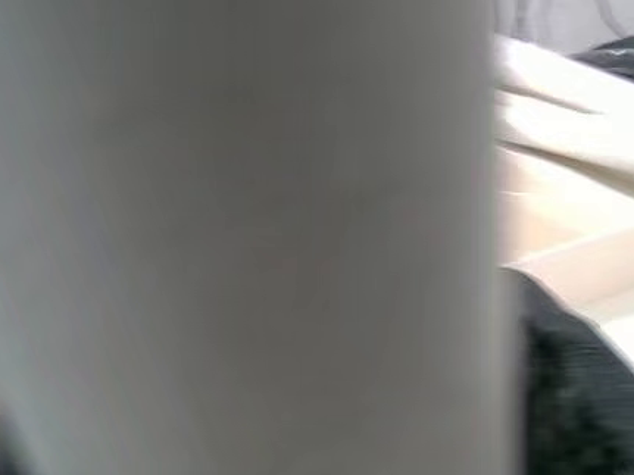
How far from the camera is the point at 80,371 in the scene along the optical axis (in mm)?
54

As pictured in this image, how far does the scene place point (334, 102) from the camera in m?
0.044

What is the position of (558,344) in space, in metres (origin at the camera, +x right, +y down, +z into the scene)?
(0.028, 0.013, 0.071)

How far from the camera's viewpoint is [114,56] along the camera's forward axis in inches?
1.70

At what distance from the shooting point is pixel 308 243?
0.049m

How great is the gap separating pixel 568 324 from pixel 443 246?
0.104 ft

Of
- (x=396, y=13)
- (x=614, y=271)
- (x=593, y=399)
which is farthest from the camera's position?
(x=614, y=271)

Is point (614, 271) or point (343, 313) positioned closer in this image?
point (343, 313)

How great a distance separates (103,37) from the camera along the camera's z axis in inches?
1.67

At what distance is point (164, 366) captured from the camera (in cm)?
5.3

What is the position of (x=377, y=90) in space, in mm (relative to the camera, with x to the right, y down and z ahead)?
(4, -11, 44)

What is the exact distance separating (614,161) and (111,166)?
1.038 ft

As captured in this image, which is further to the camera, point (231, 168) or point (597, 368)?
point (597, 368)

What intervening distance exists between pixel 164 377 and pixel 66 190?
0.019 m

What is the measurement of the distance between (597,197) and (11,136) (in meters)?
0.301

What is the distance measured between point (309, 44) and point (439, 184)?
15 millimetres

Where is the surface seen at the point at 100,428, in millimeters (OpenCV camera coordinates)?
(-21, 19, 57)

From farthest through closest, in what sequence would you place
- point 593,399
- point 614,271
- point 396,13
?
point 614,271 → point 593,399 → point 396,13

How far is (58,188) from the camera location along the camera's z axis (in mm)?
48

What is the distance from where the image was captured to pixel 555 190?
31.5 cm

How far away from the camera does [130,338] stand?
0.172ft

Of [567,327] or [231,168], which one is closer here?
[231,168]
